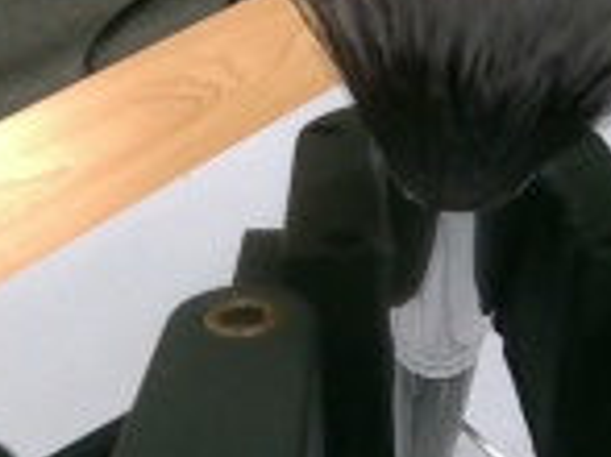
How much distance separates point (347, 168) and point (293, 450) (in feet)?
0.149

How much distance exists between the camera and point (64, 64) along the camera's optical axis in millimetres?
1478

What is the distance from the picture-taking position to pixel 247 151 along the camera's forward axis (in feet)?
1.238

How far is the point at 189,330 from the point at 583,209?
42mm

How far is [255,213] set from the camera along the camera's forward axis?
0.354 meters

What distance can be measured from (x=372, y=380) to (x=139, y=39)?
4.888 ft

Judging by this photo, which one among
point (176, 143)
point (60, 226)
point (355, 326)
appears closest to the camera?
point (355, 326)

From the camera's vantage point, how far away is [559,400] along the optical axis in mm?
91

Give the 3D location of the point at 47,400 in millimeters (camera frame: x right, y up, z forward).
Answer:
(-83, -57, 302)

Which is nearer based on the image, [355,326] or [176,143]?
[355,326]

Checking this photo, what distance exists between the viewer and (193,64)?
44.8cm

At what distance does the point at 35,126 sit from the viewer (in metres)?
0.420

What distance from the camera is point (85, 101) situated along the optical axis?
0.431 m

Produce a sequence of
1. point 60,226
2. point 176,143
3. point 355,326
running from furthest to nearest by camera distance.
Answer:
point 176,143 > point 60,226 > point 355,326

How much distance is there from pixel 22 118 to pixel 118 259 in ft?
0.390

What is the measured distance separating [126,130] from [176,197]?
71 mm

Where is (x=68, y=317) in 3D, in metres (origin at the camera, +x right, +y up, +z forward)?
(-0.082, -0.032, 0.324)

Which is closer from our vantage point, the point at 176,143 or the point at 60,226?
the point at 60,226

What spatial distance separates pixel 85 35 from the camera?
152.6cm

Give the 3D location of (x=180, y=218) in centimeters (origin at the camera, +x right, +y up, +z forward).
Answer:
(-4.7, 0.4, 35.4)

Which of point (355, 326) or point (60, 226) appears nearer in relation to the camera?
point (355, 326)

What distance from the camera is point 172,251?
0.344 meters

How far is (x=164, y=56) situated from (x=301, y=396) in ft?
1.314
